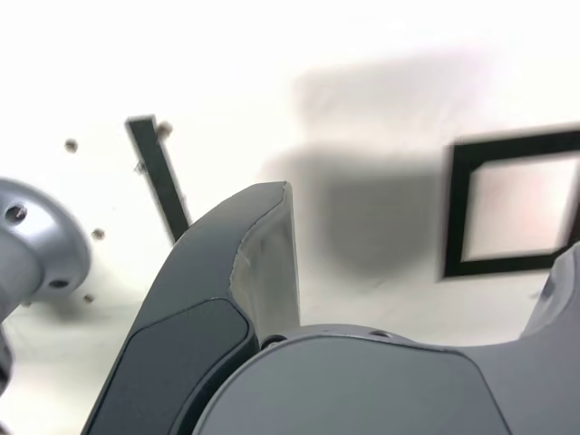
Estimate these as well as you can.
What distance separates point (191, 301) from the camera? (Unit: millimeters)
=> 75 millimeters
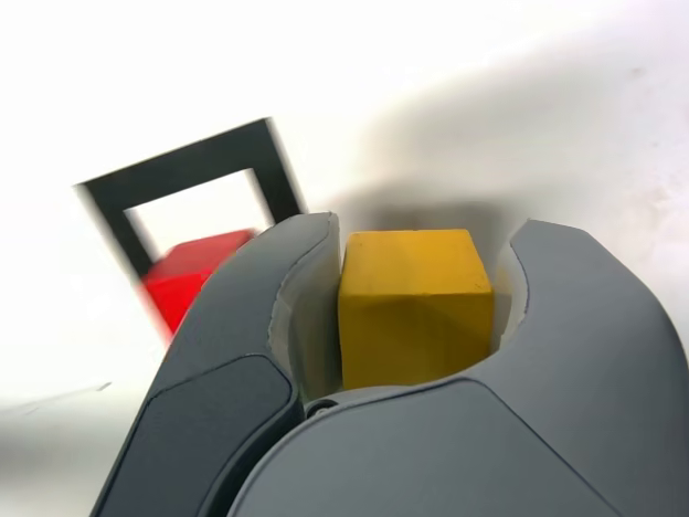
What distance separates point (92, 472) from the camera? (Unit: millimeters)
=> 286 millimeters
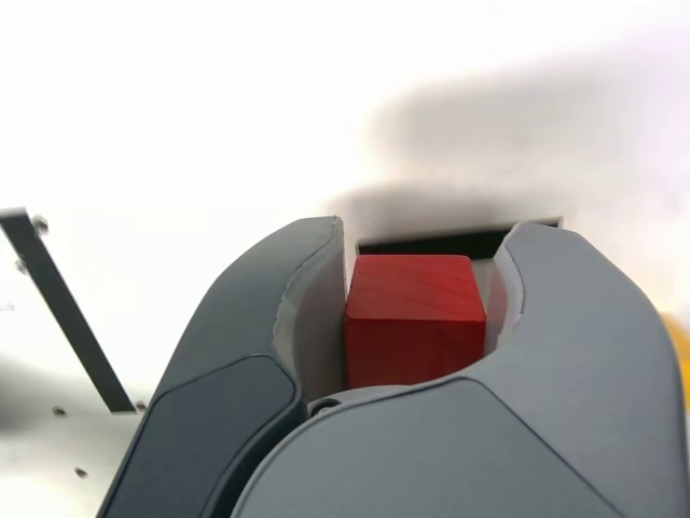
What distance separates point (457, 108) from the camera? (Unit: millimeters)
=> 179 millimeters
